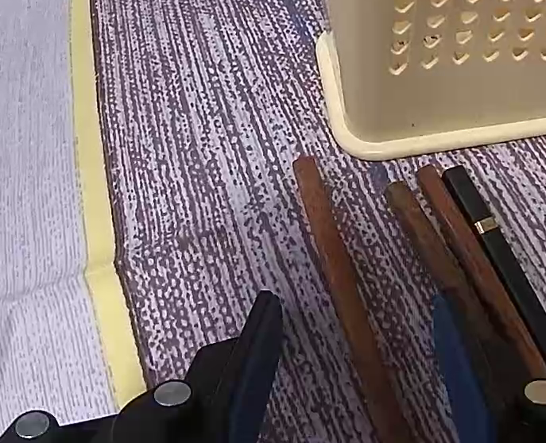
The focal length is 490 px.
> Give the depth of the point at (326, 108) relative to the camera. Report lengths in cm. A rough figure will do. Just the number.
16
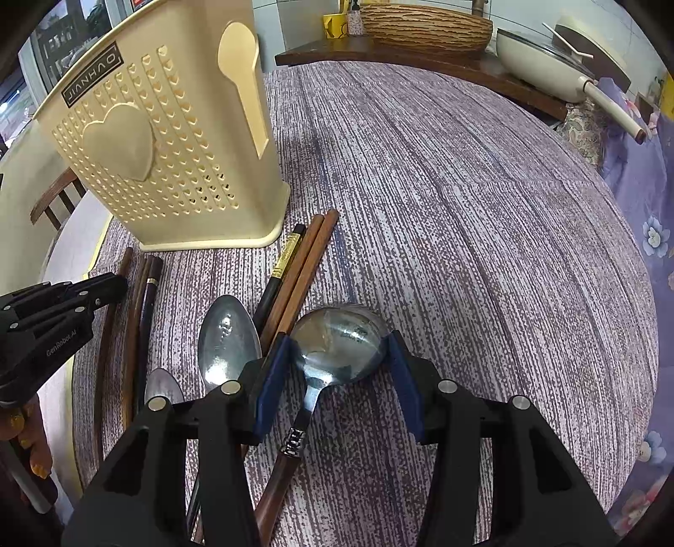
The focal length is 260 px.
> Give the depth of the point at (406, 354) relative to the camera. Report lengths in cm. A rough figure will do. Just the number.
10
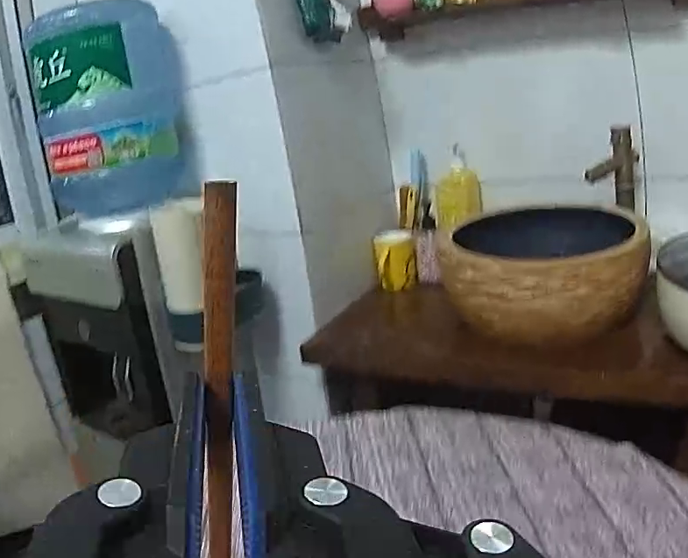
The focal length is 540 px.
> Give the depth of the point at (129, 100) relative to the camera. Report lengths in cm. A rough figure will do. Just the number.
80
